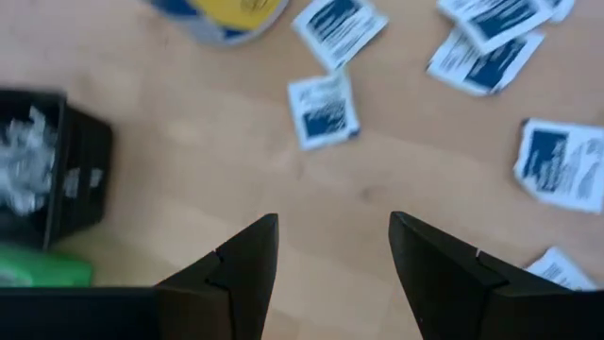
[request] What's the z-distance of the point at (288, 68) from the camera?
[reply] 21.9cm
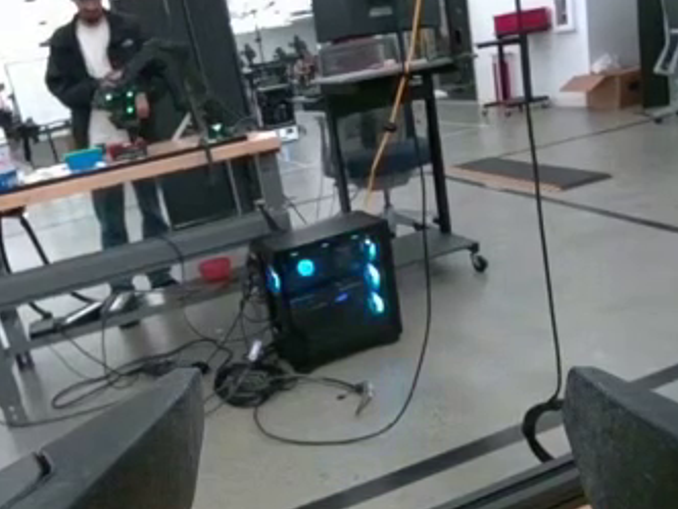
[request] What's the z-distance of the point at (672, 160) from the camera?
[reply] 346.7cm
